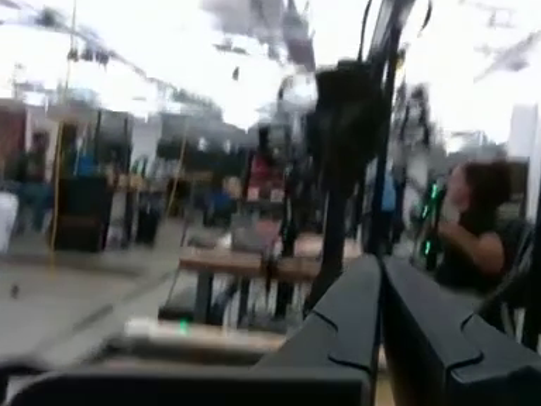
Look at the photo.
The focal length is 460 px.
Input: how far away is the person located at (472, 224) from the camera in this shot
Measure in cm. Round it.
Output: 210 centimetres
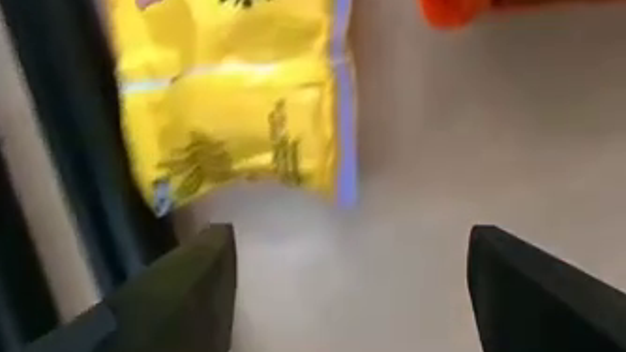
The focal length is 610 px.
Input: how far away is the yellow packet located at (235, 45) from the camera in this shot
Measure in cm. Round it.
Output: 17 centimetres
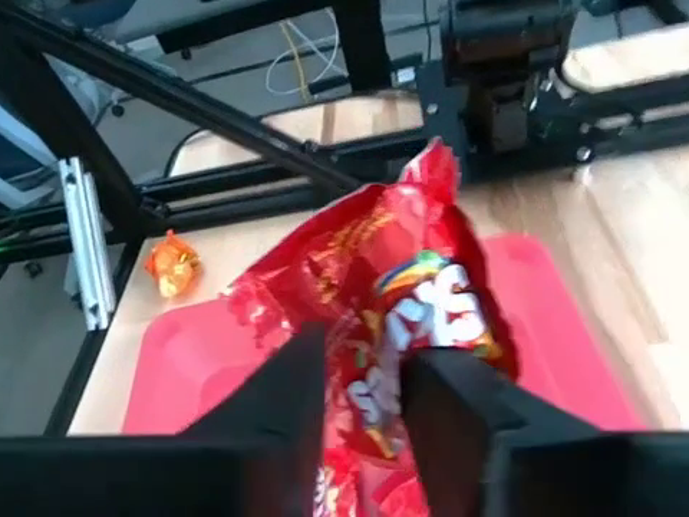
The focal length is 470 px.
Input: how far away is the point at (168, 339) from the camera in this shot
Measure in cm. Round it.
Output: 31 centimetres
